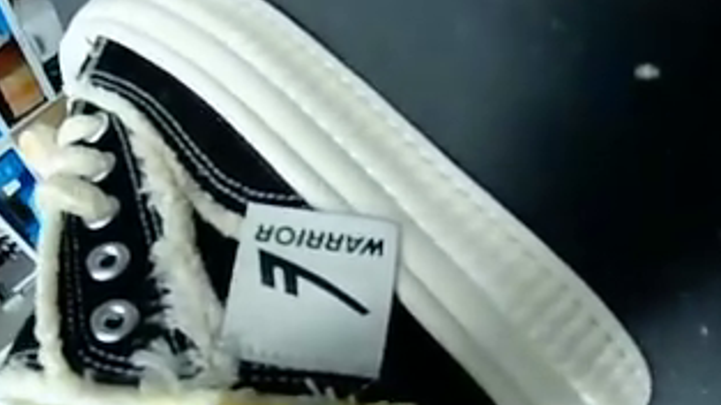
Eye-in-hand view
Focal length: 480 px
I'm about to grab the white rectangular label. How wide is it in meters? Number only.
0.036

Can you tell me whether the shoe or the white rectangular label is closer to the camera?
white rectangular label

